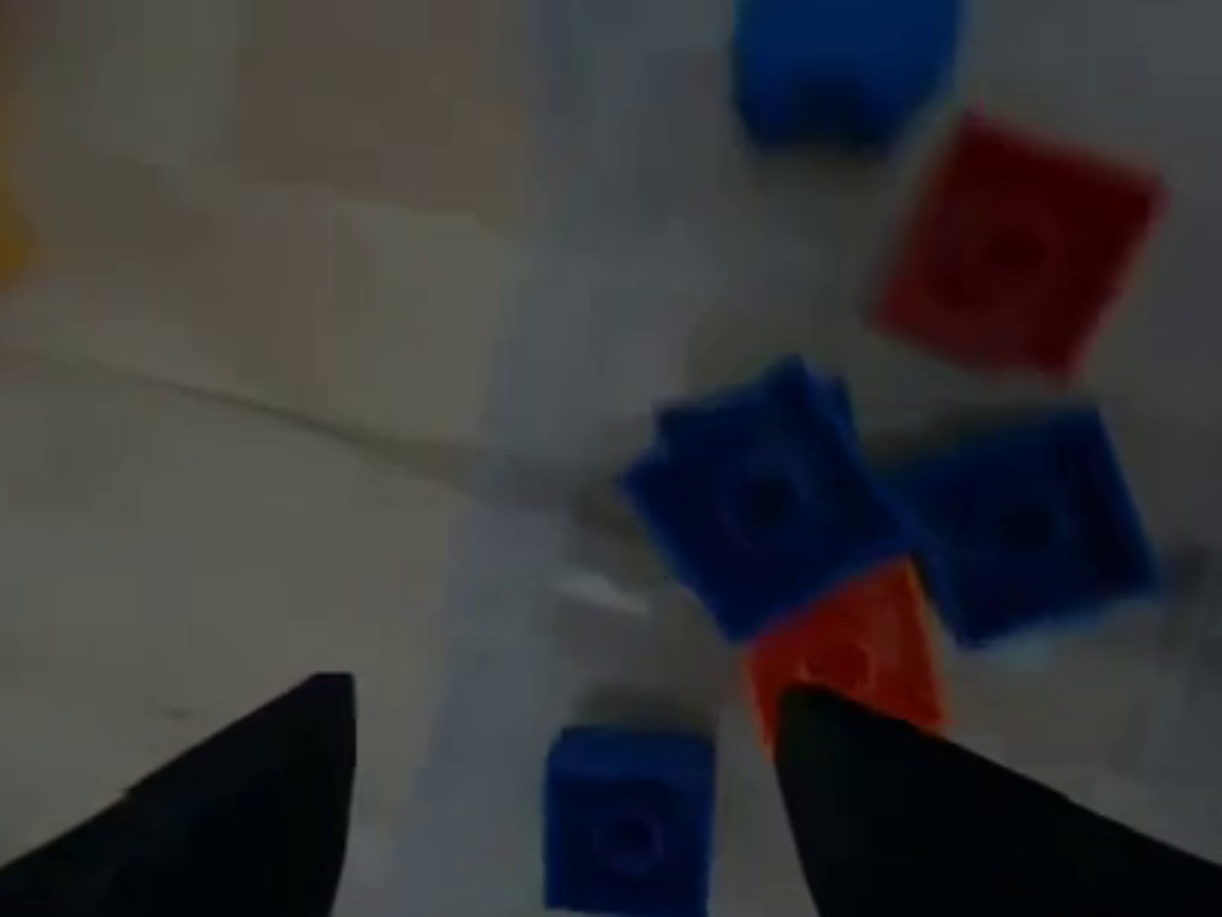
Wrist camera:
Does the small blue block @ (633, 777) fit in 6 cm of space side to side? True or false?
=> True
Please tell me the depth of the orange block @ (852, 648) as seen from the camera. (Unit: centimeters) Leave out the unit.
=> 17.1
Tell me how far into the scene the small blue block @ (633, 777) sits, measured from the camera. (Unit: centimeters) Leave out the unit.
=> 18.7
